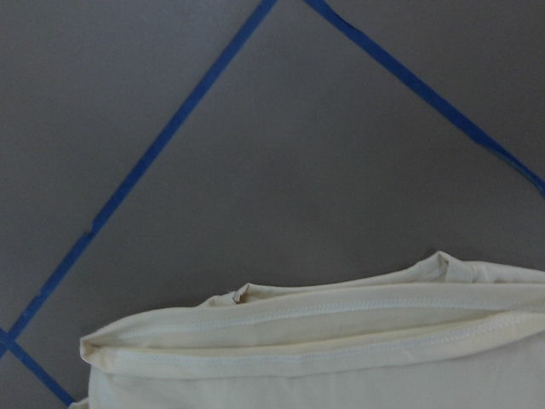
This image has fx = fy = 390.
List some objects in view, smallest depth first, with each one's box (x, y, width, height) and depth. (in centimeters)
1. cream fabric shirt: [71, 251, 474, 158]; 29.9 cm
2. blue tape strip: [305, 0, 240, 198]; 30.3 cm
3. blue tape strip: [9, 0, 268, 339]; 31.4 cm
4. blue tape strip: [0, 329, 74, 77]; 35.3 cm

